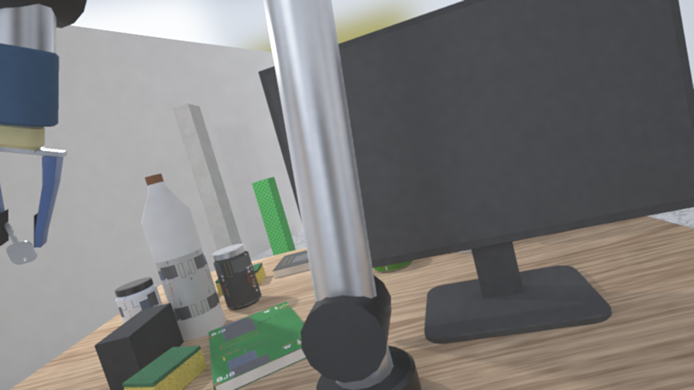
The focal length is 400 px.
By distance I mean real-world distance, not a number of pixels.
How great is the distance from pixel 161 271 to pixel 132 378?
21.6cm

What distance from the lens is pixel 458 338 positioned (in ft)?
1.623

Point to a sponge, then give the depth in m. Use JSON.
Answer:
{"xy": [170, 371], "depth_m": 0.554}

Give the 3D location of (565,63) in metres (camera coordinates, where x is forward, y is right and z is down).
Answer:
(0.489, 0.264, -0.159)

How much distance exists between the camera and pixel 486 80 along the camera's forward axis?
0.512 metres

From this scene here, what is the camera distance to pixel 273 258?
48.68 inches

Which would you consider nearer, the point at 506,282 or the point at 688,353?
the point at 688,353

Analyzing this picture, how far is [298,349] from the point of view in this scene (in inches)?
21.92

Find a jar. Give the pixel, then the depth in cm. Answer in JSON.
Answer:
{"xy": [236, 277], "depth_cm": 83.3}

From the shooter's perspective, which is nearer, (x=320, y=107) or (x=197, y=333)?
(x=320, y=107)

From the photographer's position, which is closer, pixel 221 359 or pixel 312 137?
pixel 312 137

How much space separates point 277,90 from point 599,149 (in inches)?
16.79

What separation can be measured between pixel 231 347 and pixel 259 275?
0.381 metres

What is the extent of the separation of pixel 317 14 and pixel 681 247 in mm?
607

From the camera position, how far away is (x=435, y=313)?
568 millimetres

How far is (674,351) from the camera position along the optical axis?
38.1cm

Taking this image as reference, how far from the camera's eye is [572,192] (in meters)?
0.512

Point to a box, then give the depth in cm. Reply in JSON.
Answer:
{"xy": [138, 343], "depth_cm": 62.4}

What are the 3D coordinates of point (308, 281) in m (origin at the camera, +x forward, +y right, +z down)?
(0.911, -0.086, 0.194)

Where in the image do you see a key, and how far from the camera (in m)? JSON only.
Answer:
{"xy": [19, 248], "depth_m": 0.473}

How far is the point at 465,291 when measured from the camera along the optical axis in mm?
611
